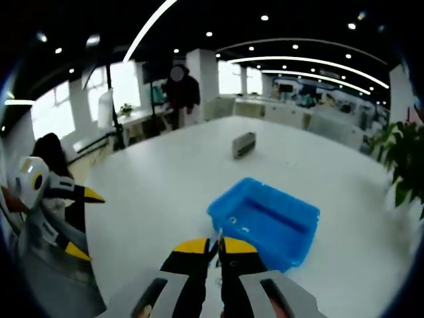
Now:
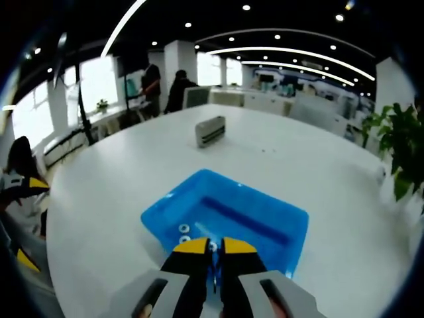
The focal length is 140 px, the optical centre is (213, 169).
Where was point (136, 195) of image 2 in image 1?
[186, 196]
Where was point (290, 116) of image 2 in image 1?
[310, 129]
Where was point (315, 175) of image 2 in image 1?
[328, 185]
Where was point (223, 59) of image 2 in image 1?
[243, 68]
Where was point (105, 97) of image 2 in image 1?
[128, 101]
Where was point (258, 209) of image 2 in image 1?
[285, 207]
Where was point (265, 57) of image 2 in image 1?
[284, 67]
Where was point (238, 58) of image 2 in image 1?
[258, 67]
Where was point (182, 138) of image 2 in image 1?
[218, 149]
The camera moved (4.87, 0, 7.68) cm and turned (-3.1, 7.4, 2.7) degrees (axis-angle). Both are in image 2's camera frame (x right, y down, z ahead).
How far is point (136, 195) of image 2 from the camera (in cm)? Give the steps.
Match in image 1: (186, 196)
Lens distortion: too large to triangulate
Depth ~ 24.1 cm
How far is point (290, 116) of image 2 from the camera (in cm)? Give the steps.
Match in image 1: (310, 129)
Lens distortion: too large to triangulate
Depth ~ 114.1 cm
